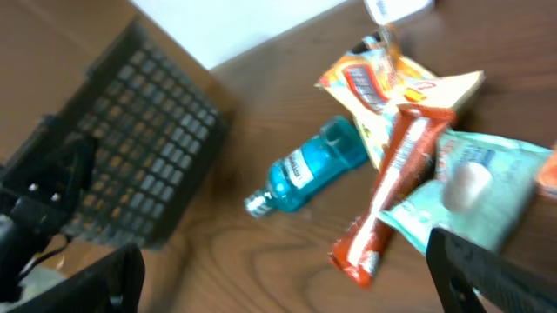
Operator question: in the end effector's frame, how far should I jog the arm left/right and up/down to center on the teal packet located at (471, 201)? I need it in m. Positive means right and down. 0.142, 0.045
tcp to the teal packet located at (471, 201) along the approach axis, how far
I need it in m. 0.102
